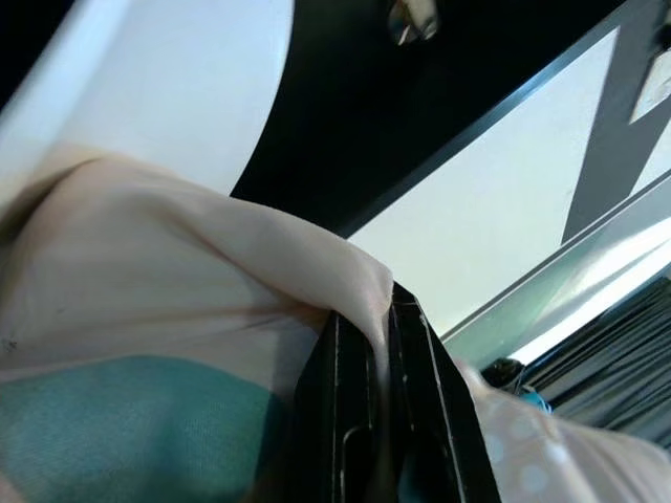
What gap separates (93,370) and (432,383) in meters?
0.069

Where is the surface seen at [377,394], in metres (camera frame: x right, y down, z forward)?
(0.007, 0.025, 0.074)

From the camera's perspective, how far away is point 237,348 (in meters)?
0.115

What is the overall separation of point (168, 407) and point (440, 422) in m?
0.058

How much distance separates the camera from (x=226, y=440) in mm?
88

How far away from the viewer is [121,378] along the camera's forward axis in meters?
0.088

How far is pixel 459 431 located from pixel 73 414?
71mm

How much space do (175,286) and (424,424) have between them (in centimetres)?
7.4

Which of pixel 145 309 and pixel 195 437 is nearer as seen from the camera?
pixel 195 437

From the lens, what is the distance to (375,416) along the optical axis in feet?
0.240

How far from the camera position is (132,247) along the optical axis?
121 mm

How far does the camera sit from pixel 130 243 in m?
0.122

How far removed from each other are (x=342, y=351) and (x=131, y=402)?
4.3 cm

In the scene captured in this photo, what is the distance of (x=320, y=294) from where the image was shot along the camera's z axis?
90 mm

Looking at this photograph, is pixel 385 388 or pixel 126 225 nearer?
pixel 385 388

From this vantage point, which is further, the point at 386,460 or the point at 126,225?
the point at 126,225

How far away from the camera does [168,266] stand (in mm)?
113

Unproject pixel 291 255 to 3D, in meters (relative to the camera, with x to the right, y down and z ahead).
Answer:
(-0.011, 0.001, 0.098)

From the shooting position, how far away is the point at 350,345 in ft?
0.262

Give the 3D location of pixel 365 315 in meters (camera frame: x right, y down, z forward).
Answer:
(0.005, 0.013, 0.084)

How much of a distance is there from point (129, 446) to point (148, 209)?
65 millimetres
